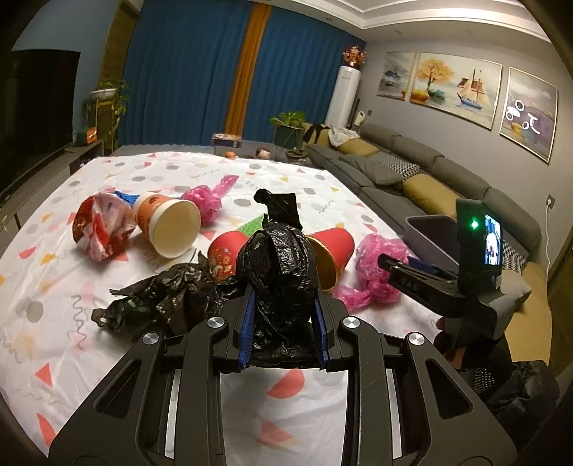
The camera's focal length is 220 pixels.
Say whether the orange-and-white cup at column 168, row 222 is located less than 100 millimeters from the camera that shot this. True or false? False.
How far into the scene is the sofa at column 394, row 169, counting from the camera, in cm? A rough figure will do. 191 centimeters.
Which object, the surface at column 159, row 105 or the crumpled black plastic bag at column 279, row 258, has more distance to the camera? The surface at column 159, row 105.
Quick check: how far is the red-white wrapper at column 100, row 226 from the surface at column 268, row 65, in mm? 3355 millimeters.
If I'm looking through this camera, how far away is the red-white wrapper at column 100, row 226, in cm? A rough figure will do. 19 centimeters.
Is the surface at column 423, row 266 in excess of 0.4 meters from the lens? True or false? False.
